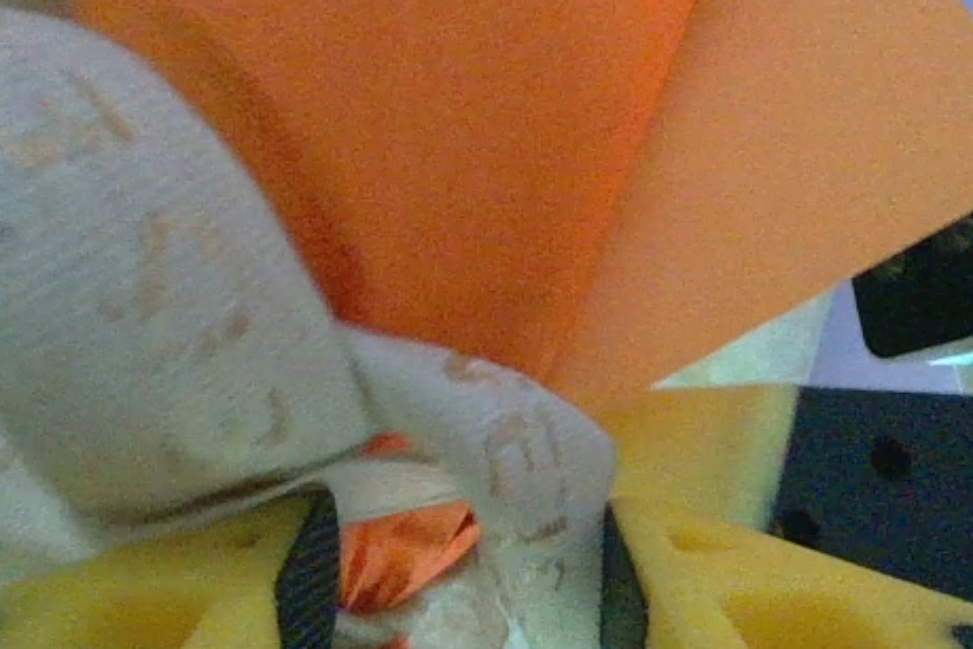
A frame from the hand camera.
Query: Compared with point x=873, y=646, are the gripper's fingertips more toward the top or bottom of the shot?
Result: Top.
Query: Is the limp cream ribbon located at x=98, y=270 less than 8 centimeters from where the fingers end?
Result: Yes.
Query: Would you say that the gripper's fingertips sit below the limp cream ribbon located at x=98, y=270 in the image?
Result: Yes.
